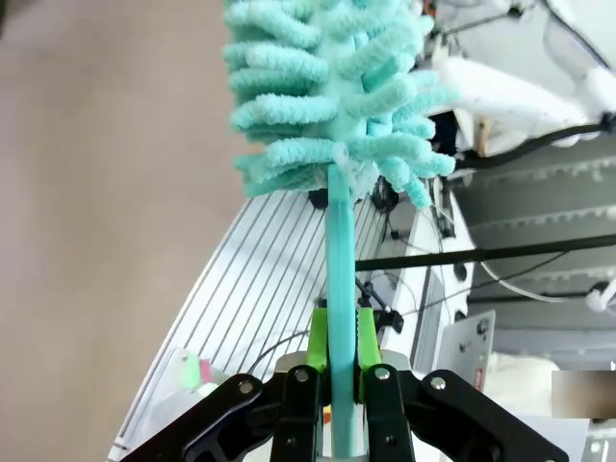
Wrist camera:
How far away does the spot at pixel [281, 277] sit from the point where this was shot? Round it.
It's 0.70 m away.
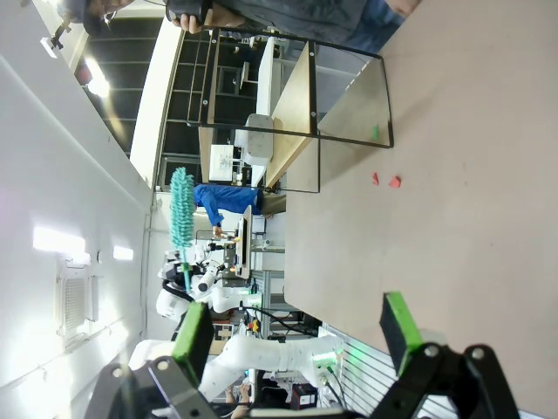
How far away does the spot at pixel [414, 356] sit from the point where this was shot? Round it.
It's 0.09 m away.
